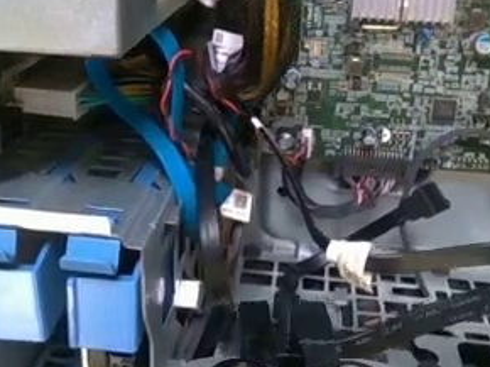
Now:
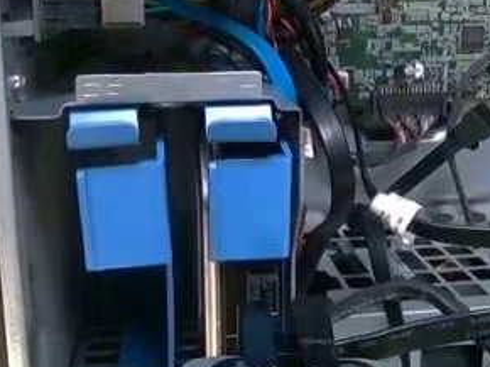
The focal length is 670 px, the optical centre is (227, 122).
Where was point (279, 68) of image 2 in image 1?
[181, 174]
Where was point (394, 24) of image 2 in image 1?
[364, 91]
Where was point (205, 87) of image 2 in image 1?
[65, 223]
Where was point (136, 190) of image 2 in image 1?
[16, 289]
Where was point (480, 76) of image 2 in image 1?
[448, 148]
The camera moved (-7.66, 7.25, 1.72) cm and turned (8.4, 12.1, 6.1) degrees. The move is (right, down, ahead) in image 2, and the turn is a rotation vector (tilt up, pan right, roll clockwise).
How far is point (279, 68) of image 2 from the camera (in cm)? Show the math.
In image 1: (181, 174)
Lens distortion: small
With the camera's turn undone = (181, 174) rotated by (-8.4, -12.1, -6.1) degrees = (43, 292)
Parallax in x = 43 − 279 = -236 px
Pixels from centre = 43 − 227 = -184 px
Depth = (focal length × move right − pixels from centre × move ahead) ÷ parallax = (670 × (-7.66) − (-184) × 1.72) ÷ (-236) = (-5132.2 − (-316.48)) ÷ (-236) = -4815.72 ÷ (-236) = 20.4 cm
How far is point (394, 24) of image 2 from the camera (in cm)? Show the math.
In image 1: (364, 91)
Lens distortion: small
With the camera's turn undone = (364, 91) rotated by (-8.4, -12.1, -6.1) degrees = (222, 183)
Parallax in x = 222 − 394 = -172 px
Pixels from centre = 222 − 227 = -5 px
Depth = (focal length × move right − pixels from centre × move ahead) ÷ parallax = (670 × (-7.66) − (-5) × 1.72) ÷ (-172) = (-5132.2 − (-8.6)) ÷ (-172) = -5123.6 ÷ (-172) = 29.8 cm
